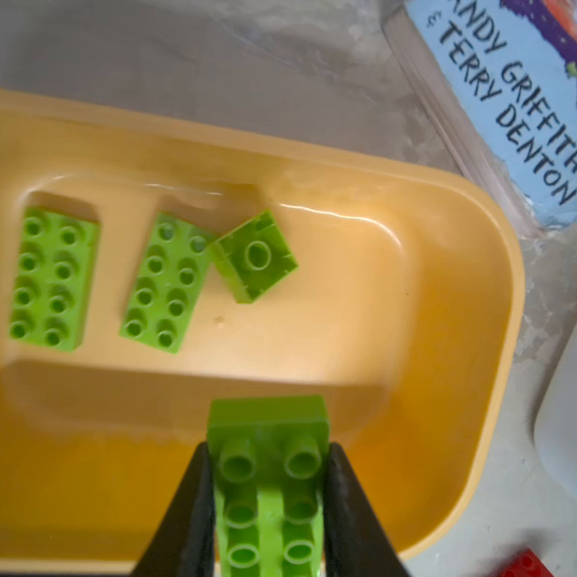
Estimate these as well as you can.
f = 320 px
The horizontal and vertical correction to target the square brick at (255, 255) is 0.5 inches to the left and 1.1 inches up.
Straight-line range from the fingertips to the lime green brick at (266, 420): 1.0 inches.
The approach depth from the fingertips to the square brick at (255, 255) is about 3.3 inches.
